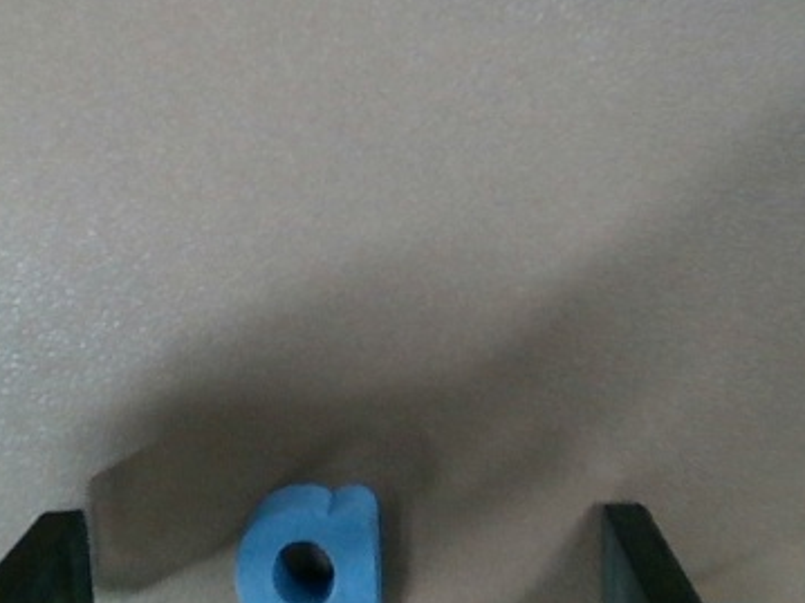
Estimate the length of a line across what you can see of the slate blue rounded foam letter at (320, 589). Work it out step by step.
Actual size ≈ 2.4 cm
Edge pixels: (238, 589), (380, 589)
Apparent size = 380 - 238 = 142 px
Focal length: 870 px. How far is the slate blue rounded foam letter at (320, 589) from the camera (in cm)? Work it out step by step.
Distance from the camera = focal length * actual size / apparent size = 870 * 2.4 / 142 = 14.7 cm
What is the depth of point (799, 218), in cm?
14.1
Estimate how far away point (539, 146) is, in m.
0.142
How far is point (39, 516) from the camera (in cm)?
14.2
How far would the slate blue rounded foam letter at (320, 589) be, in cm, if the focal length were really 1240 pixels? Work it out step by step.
Distance from the camera = focal length * actual size / apparent size = 1240 * 2.4 / 142 = 21.0 cm
